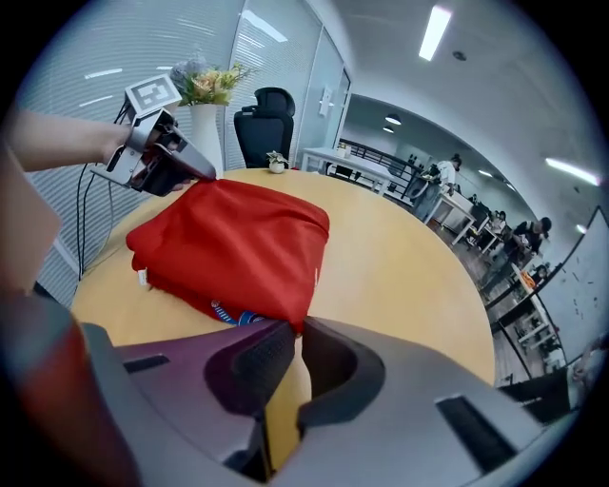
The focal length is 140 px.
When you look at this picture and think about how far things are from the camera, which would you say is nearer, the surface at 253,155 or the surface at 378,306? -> The surface at 378,306.
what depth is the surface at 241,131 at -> About 74.5cm.
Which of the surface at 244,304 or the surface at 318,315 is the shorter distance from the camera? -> The surface at 244,304.
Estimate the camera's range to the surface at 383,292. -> About 20.6cm.
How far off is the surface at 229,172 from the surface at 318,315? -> About 59.2cm.
